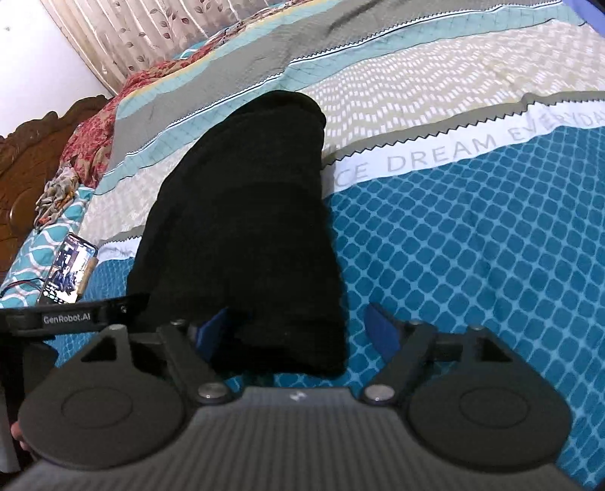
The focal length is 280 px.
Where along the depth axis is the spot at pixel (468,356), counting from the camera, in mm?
61
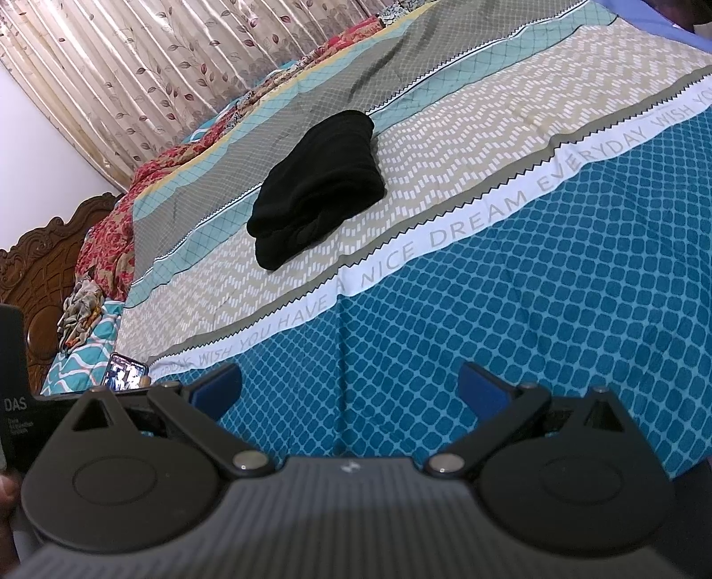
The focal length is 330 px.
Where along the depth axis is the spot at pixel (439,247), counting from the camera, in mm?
221
